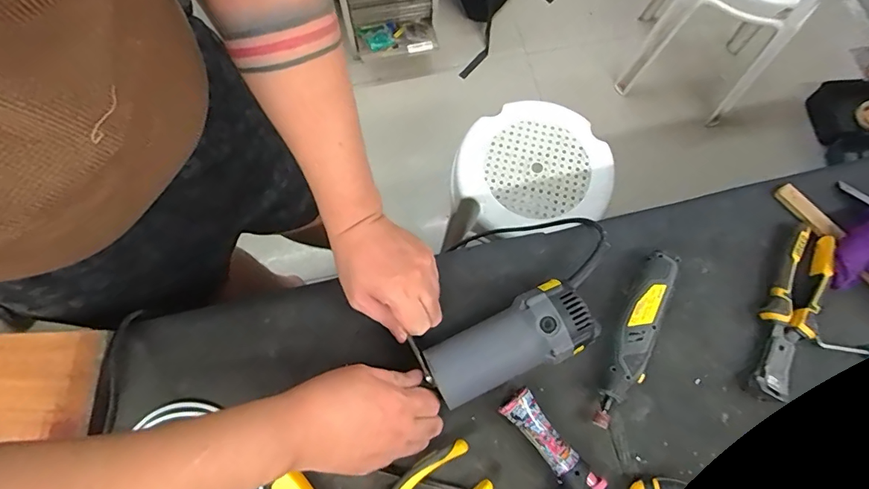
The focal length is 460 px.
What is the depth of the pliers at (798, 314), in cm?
52.1
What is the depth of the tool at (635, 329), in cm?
50.4
